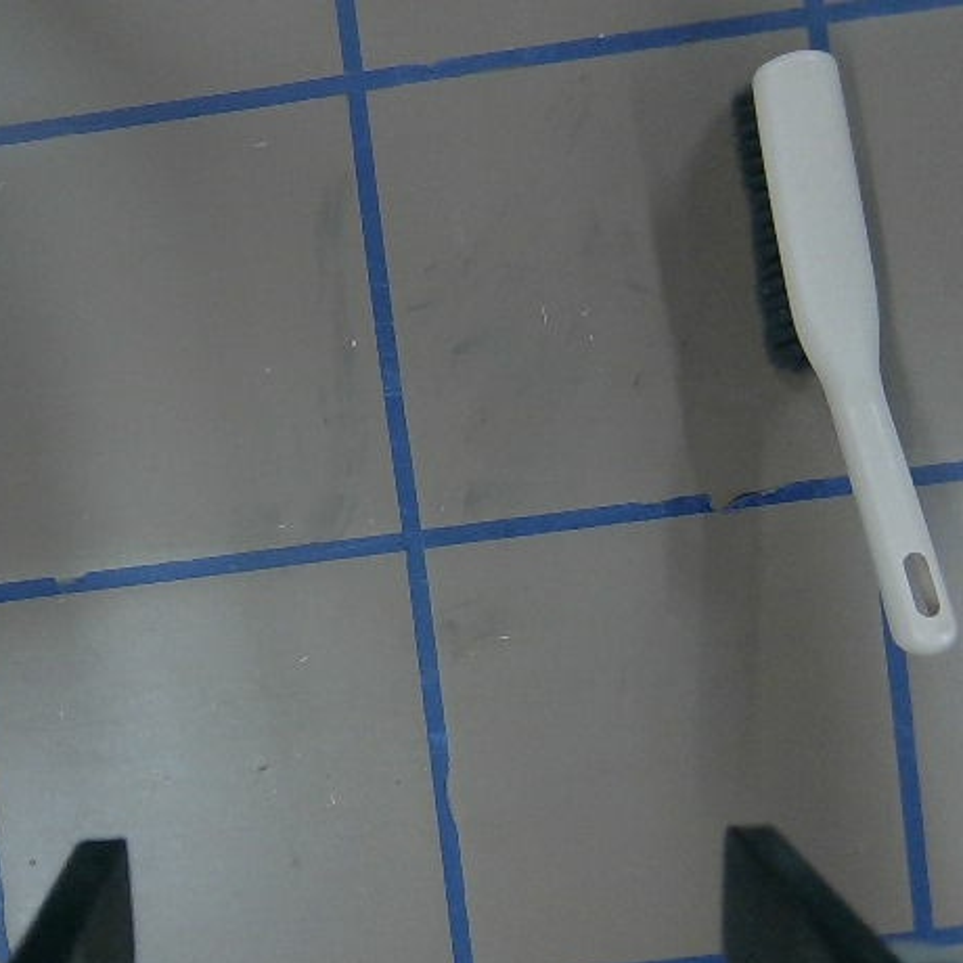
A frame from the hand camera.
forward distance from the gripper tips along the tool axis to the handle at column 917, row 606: 25.2 cm
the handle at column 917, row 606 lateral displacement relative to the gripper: 22.7 cm to the right
